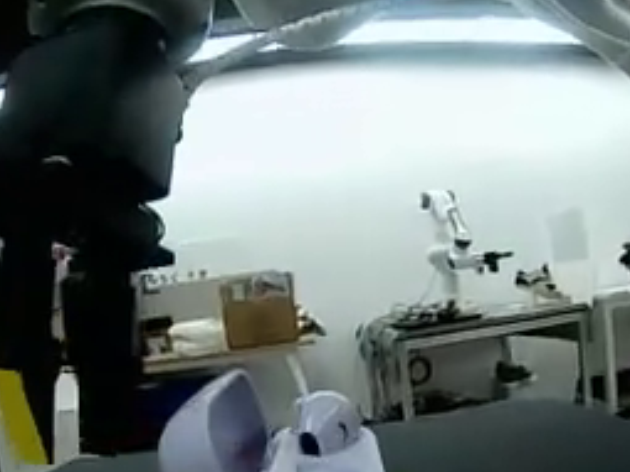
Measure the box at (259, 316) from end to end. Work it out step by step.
True size ≈ 34.0 cm
Edge pixels: (254, 272), (263, 344)
Size in the image = √((263 − 254)² + (344 − 272)²) = 73 px
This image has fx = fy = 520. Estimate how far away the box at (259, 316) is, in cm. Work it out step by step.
Distance = focal length × true size ÷ size in the image = 520 × 34.0 ÷ 73 = 242.2 cm
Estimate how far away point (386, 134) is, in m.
3.178
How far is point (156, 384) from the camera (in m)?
2.678
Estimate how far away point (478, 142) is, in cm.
320.1
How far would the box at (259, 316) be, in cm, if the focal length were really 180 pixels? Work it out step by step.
Distance = focal length × true size ÷ size in the image = 180 × 34.0 ÷ 73 = 83.8 cm
